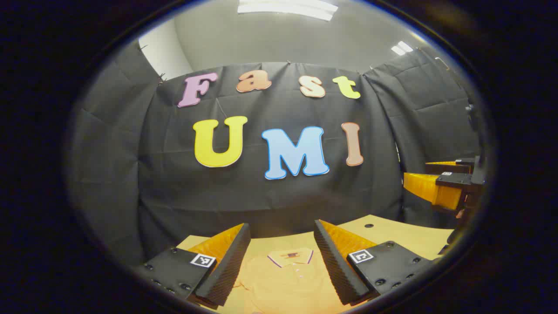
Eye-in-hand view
- For this image, determine the depth of point (338, 82). Round it.
- 68 cm
- For this image, determine the depth of point (337, 130). Round it.
- 67 cm
- For this image, determine the depth of point (199, 198). Round it.
- 61 cm
- For this image, determine the depth of point (174, 106). Round it.
- 63 cm
- For this image, determine the depth of point (315, 138). Round it.
- 65 cm
- For this image, determine the depth of point (238, 175). Round it.
- 63 cm
- Report the point-to-point distance between point (199, 198) and point (337, 130). Round it.
- 82 cm
- What depth does the camera see point (189, 244) at? Round it.
- 41 cm
